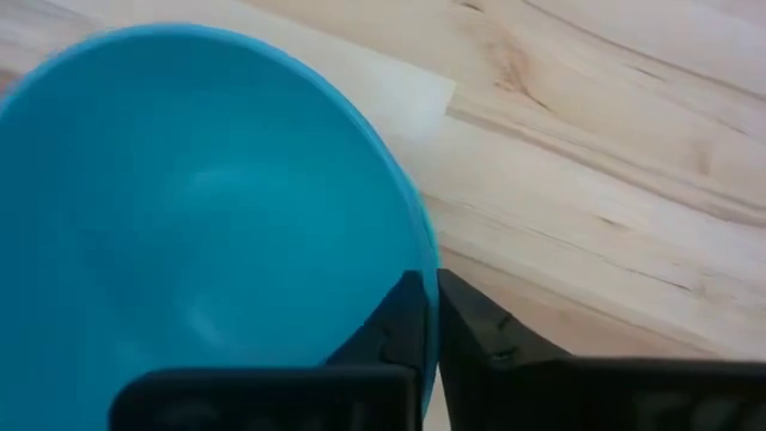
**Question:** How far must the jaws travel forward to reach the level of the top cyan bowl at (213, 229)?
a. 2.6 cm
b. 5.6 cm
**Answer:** b.

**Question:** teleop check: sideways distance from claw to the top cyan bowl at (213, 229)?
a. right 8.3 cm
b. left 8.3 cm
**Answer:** b.

